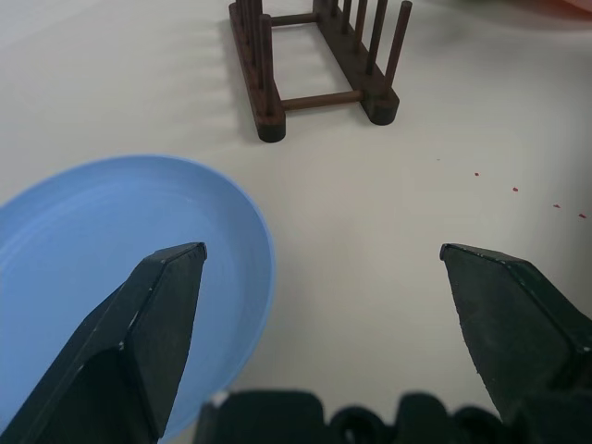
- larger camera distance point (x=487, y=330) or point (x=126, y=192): Point (x=126, y=192)
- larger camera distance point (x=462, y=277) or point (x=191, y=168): Point (x=191, y=168)
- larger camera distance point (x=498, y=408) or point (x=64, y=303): Point (x=64, y=303)
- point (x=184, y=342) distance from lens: 8.4 cm
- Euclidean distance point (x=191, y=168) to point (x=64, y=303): 11.4 cm
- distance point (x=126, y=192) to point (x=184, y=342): 20.1 cm
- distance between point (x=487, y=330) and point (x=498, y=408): 1.6 cm
